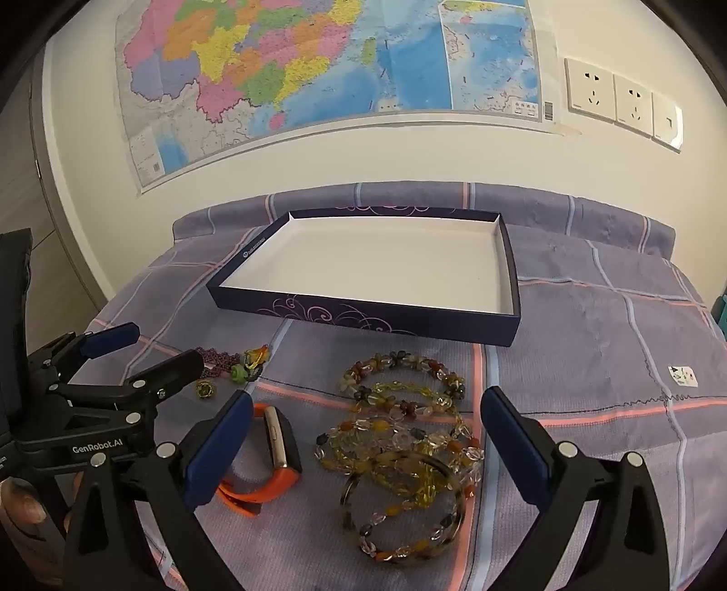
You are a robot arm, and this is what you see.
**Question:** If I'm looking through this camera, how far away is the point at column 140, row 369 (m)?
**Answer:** 0.221 m

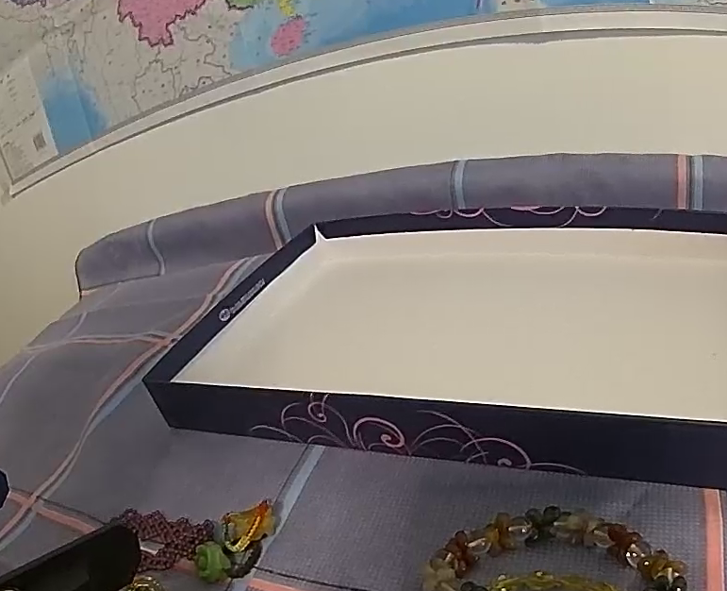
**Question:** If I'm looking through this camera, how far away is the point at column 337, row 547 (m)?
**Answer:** 0.193 m

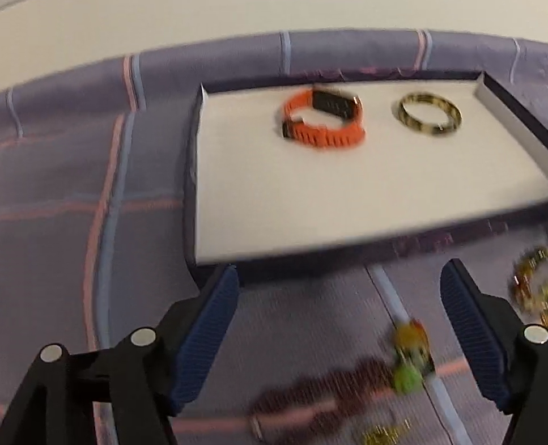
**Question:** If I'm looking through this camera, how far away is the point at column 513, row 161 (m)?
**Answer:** 0.249 m

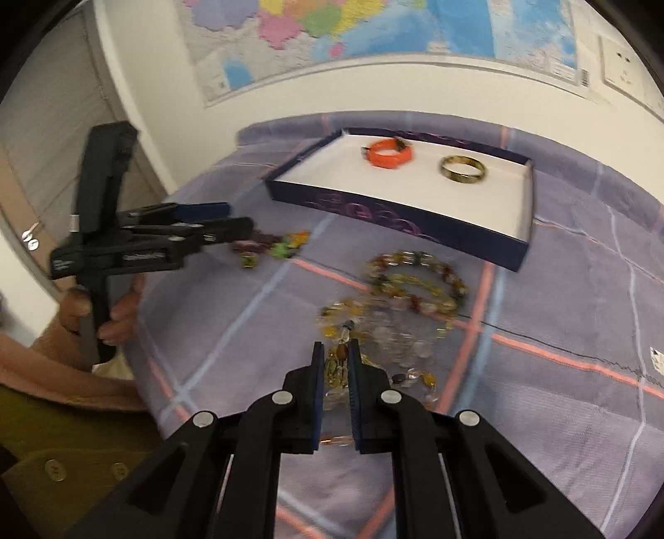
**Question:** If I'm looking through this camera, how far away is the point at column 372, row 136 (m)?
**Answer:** 0.347 m

